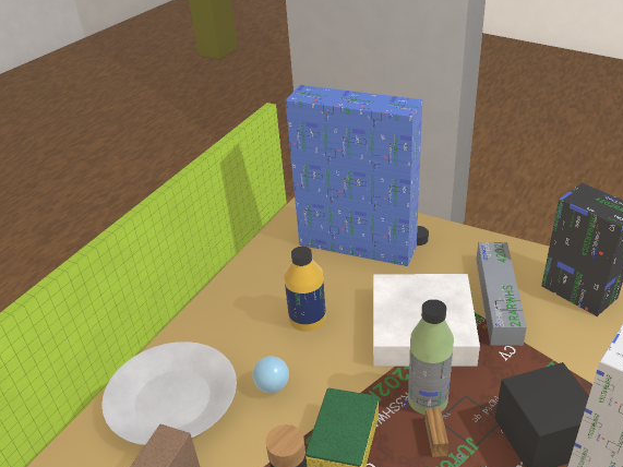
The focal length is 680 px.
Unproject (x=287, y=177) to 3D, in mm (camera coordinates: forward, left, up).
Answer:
(2697, 93, 219)

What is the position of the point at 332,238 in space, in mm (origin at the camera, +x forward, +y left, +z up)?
(1180, -36, -9)

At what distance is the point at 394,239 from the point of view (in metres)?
1.129

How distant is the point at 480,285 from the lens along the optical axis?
109.8 cm

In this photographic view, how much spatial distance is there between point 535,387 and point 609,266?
0.834 ft

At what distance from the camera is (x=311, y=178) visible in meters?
1.121

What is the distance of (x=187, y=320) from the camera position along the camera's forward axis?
108.3 centimetres

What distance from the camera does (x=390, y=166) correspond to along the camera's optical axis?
1.049 m

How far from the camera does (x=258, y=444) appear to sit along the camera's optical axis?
0.883m

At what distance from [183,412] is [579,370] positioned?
0.558 meters

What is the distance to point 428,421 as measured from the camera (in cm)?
86.4

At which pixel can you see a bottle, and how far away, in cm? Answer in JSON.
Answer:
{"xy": [304, 291], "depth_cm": 99.6}

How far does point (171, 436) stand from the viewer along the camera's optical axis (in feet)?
2.676
